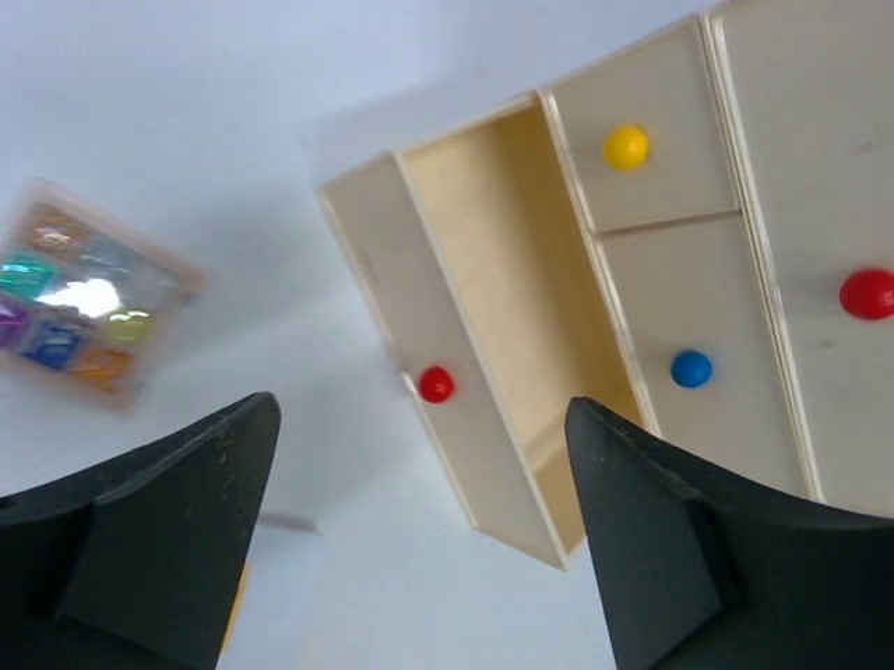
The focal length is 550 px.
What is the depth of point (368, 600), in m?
0.298
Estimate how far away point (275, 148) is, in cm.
26.3
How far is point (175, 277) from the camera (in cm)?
23.7
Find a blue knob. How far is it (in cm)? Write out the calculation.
Location: (690, 370)
Edges: (671, 369), (711, 369)
Apparent size = 711 − 671 = 40 px
True size ≈ 1.9 cm
Depth = focal length × true size / apparent size = 550 × 1.9 / 40 = 26.1 cm
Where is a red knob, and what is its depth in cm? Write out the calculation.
Location: (868, 292)
Edges: (866, 270), (866, 318)
Apparent size = 318 − 270 = 48 px
True size ≈ 1.8 cm
Depth = focal length × true size / apparent size = 550 × 1.8 / 48 = 20.6 cm
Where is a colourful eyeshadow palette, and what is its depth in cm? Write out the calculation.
Location: (91, 293)
Edges: (41, 370), (123, 225)
Apparent size = √((123 − 41)² + (370 − 225)²) = 167 px
True size ≈ 6.6 cm
Depth = focal length × true size / apparent size = 550 × 6.6 / 167 = 21.7 cm
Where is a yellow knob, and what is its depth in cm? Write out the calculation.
Location: (625, 150)
Edges: (611, 132), (641, 162)
Apparent size = √((641 − 611)² + (162 − 132)²) = 42 px
True size ≈ 1.9 cm
Depth = focal length × true size / apparent size = 550 × 1.9 / 42 = 24.9 cm
